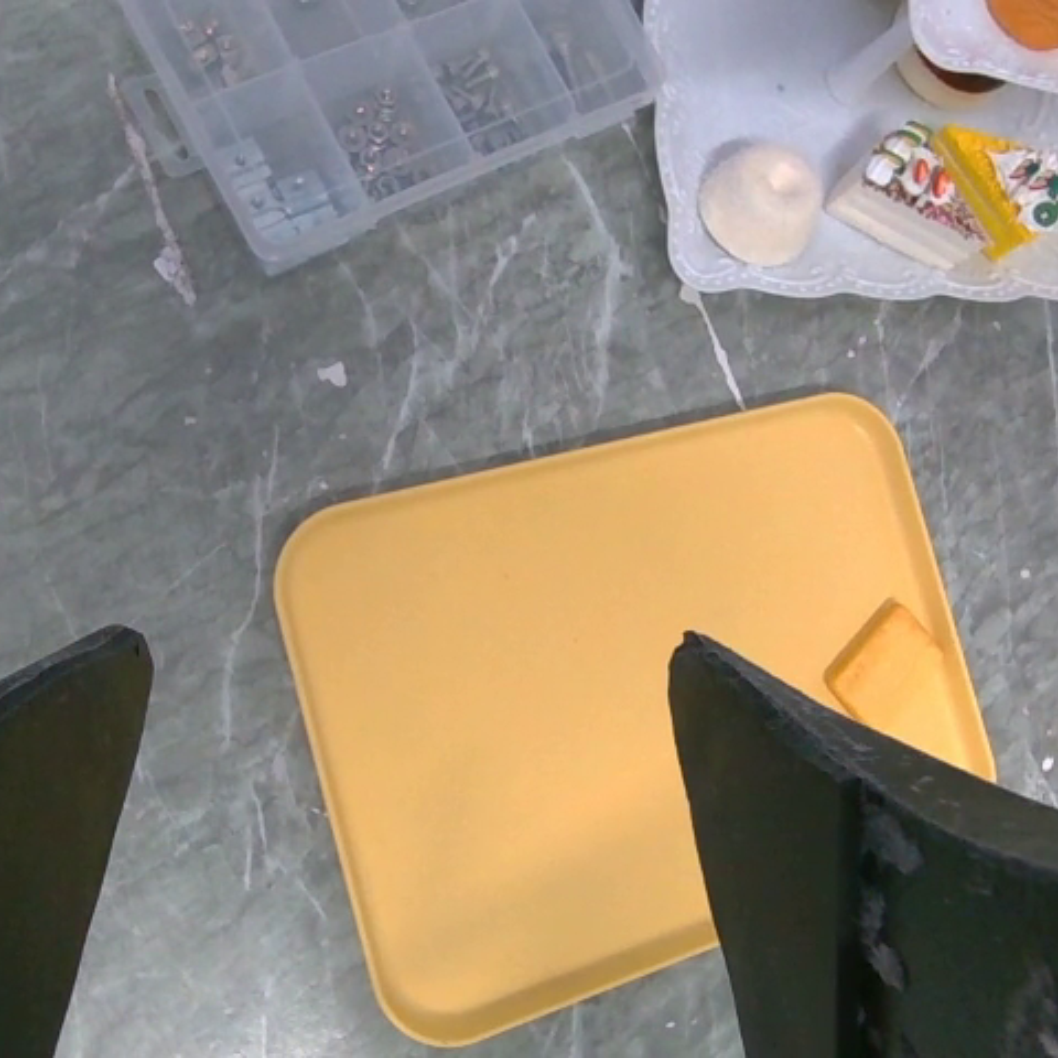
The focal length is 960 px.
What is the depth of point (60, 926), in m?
0.116
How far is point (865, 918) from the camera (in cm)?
8.1
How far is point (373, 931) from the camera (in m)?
0.383
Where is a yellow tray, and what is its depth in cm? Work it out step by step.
Position in the image: (494, 594)
Opposite edges: (575, 452), (701, 950)
Apparent span = √((701 - 575)² + (950 - 452)²) = 514 px
Actual span ≈ 22.6 cm
Depth = focal length × actual span / apparent span = 960 × 22.6 / 514 = 42.2 cm
